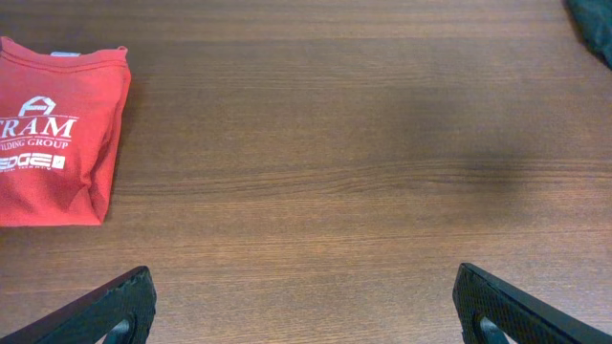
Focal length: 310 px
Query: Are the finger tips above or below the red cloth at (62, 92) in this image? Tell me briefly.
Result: The finger tips appear below the red cloth at (62, 92) in the image.
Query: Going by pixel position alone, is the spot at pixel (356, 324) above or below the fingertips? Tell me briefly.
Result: The spot at pixel (356, 324) appears below the fingertips in the frame.
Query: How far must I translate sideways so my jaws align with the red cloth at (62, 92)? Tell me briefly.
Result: Around 30.6 cm left.
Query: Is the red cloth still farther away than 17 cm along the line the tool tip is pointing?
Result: Yes.
